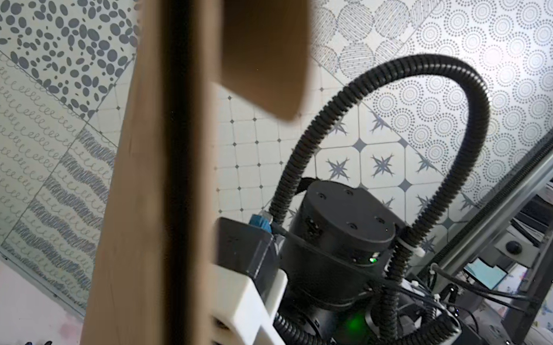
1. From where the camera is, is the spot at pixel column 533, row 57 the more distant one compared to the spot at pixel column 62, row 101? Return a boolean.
True
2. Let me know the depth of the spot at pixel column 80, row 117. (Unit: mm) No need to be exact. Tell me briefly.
Somewhere near 655 millimetres.
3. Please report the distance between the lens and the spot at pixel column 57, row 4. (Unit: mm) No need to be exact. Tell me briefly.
Estimated at 594 millimetres.
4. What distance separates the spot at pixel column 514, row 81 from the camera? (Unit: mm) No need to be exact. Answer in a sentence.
The spot at pixel column 514, row 81 sits about 796 millimetres away.
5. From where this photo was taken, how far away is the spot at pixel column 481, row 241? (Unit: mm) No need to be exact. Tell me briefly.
855 millimetres from the camera.
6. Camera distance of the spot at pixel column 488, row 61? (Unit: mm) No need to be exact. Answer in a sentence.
Its depth is about 772 millimetres.
